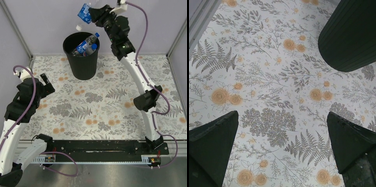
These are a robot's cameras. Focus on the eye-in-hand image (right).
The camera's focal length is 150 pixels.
From the end effector fingertips to the bin at column 365, row 35 it is 29.7 cm.
